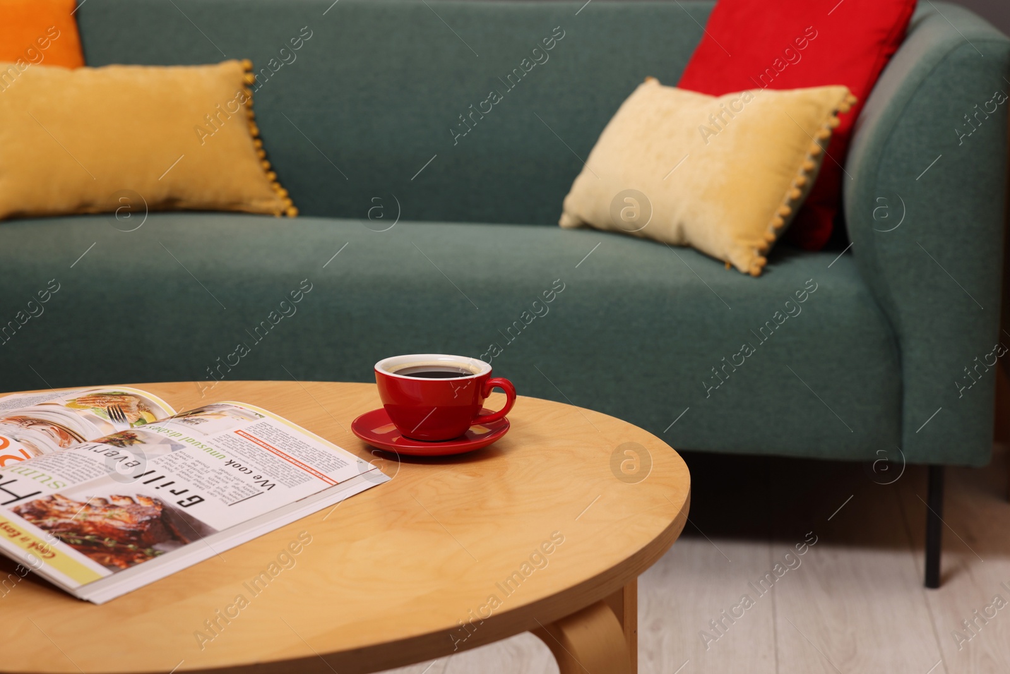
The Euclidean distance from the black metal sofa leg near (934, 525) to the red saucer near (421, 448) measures 1.0 m.
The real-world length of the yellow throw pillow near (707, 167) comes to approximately 0.5 m.
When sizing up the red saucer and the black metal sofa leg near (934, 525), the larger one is the black metal sofa leg.
